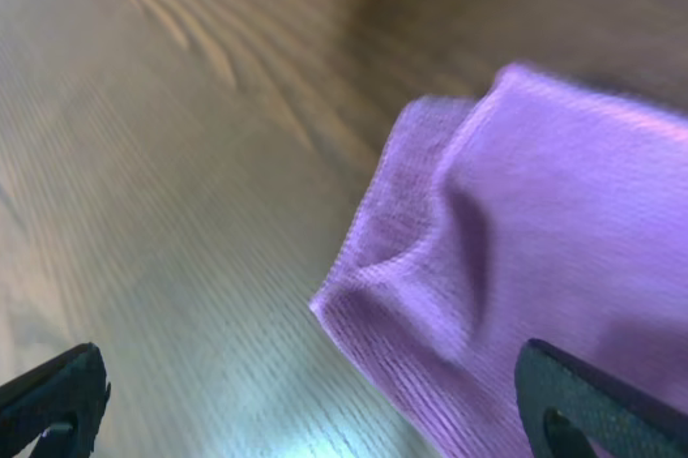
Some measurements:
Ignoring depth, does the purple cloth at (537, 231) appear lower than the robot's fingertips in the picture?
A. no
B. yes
A
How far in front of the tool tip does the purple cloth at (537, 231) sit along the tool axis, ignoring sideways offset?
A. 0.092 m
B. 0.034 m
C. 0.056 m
C
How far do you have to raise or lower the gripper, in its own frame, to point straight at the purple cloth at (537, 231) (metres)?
up 0.009 m
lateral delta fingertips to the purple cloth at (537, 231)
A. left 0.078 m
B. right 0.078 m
B
